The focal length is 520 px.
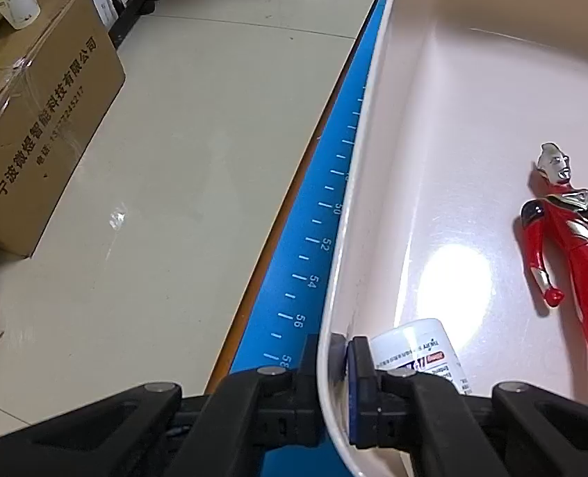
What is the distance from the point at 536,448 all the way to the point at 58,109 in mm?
821

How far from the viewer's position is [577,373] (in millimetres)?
207

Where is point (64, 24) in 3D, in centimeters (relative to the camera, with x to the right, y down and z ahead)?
(-35.9, -32.5, 69.9)

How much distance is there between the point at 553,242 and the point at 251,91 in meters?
0.736

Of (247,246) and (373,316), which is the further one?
(247,246)

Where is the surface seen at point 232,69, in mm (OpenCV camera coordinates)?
(-116, -308, 910)

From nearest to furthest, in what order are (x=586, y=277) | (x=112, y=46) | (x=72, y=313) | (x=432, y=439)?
(x=432, y=439) < (x=586, y=277) < (x=72, y=313) < (x=112, y=46)

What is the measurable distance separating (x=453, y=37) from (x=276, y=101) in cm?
60.5

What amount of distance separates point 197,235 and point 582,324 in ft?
2.057

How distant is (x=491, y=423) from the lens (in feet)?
0.273

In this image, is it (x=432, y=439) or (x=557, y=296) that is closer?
(x=432, y=439)

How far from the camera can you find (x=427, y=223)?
0.244 meters

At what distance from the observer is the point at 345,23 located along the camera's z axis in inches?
37.25

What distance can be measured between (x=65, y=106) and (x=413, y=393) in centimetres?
80.7

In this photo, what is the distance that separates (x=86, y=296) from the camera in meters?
0.745

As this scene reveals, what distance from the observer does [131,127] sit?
86.8 cm

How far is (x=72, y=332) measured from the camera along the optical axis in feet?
2.371

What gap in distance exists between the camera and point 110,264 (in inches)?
30.05

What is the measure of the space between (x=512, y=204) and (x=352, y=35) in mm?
779

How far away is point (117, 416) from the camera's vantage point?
0.270ft

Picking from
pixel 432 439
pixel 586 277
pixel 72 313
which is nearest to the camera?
pixel 432 439

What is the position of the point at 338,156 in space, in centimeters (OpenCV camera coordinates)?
(2.1, -4.0, 25.2)

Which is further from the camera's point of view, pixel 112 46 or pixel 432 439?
pixel 112 46
